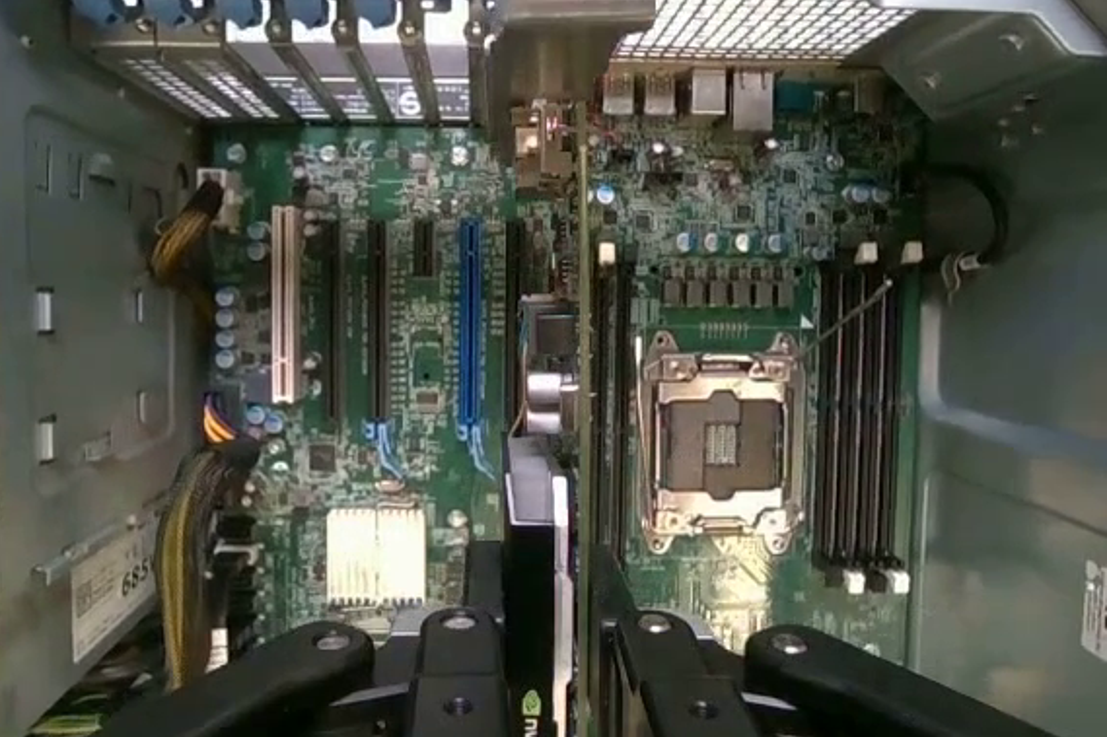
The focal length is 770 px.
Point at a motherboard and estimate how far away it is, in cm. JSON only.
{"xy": [399, 273], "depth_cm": 34.4}
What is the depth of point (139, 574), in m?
0.294
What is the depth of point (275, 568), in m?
0.351
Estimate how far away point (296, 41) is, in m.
0.235
